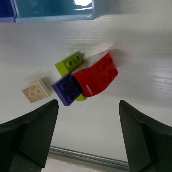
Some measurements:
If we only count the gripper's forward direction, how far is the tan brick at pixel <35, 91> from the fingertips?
Along the tool axis, the tan brick at pixel <35, 91> sits beyond the tool tip by 6.3 centimeters.
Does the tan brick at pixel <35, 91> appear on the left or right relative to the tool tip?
The tan brick at pixel <35, 91> is positioned to the gripper's left.
